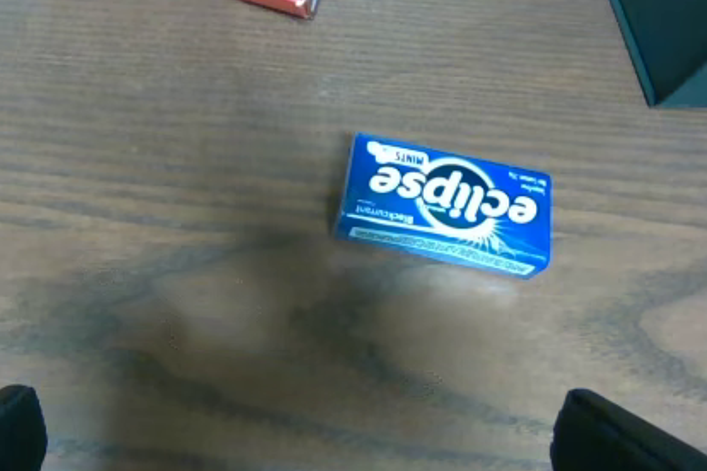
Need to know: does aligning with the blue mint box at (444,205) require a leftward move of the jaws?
no
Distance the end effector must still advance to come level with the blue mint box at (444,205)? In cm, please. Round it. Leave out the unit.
11
